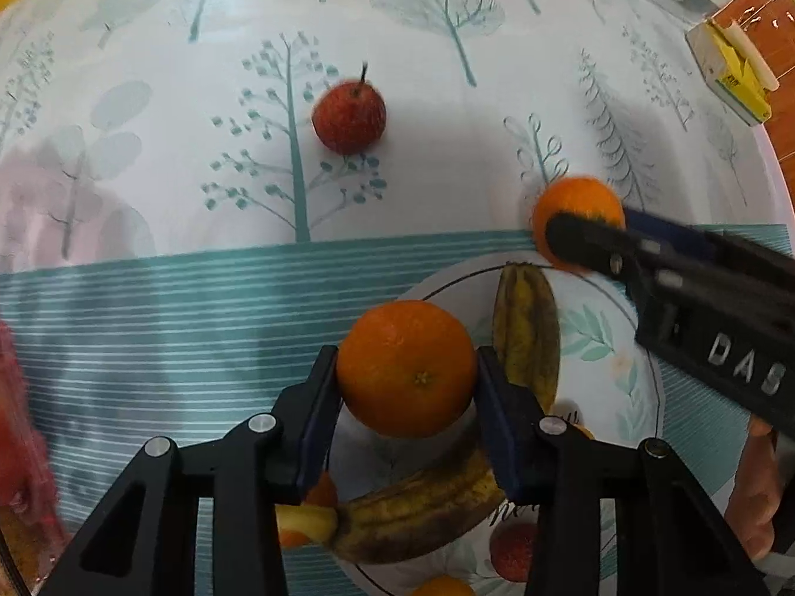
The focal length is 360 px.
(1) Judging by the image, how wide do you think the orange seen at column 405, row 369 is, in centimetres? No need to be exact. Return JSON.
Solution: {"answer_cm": 4}
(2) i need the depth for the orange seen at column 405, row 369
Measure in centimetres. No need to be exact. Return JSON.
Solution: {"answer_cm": 10}
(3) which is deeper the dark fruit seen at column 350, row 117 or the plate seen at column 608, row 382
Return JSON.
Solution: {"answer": "plate"}
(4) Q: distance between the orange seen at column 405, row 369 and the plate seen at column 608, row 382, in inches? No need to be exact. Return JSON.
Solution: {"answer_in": 5}
